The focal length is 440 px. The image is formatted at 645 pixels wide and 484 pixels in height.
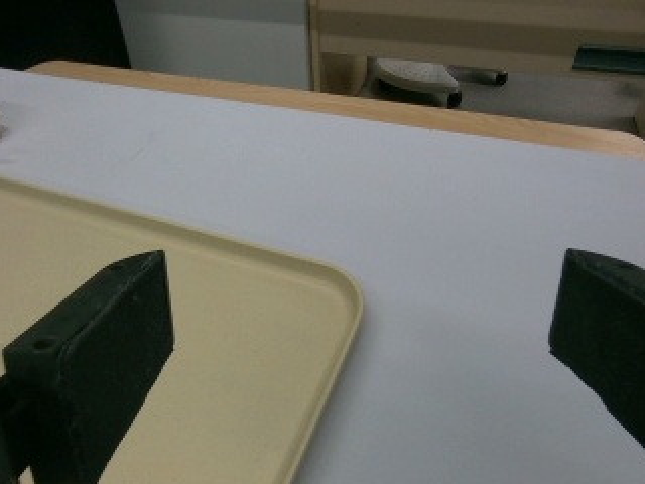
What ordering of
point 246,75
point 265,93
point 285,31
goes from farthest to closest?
point 246,75, point 285,31, point 265,93

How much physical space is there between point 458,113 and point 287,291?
0.33 metres

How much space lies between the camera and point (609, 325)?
0.259 ft

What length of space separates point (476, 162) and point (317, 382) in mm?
239

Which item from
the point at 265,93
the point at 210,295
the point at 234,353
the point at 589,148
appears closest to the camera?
the point at 234,353

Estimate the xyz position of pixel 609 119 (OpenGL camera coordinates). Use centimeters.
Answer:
(109.8, 46.6, -166.5)

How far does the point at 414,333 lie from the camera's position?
0.23m

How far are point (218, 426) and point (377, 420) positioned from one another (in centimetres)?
7.2

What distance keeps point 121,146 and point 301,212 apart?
0.20 meters

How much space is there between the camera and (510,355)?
22.3cm

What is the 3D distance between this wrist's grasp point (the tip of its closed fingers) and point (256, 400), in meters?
0.12

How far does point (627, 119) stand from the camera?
1.66m

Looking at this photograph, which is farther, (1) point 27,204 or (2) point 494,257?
(1) point 27,204

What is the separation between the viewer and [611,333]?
79mm

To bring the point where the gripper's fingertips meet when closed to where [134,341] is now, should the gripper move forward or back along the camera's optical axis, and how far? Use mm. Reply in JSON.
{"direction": "back", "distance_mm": 37}

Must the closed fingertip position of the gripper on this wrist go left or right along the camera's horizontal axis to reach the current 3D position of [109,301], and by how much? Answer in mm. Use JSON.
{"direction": "left", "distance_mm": 42}

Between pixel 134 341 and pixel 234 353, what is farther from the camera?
pixel 234 353

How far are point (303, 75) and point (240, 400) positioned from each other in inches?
57.02

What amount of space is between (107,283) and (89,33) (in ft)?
5.59

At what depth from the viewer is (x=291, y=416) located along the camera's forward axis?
19.9 centimetres

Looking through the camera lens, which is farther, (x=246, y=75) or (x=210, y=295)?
(x=246, y=75)

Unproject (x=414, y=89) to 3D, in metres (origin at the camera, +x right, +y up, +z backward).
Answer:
(0.377, 0.627, -1.802)

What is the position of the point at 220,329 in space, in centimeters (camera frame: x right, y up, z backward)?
(-5.5, -4.8, -23.8)

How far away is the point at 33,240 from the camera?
30.0 cm

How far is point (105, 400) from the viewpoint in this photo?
6.7 cm

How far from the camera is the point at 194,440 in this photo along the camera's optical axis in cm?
19.2

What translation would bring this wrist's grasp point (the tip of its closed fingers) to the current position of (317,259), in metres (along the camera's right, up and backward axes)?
(-0.012, -0.005, -0.168)
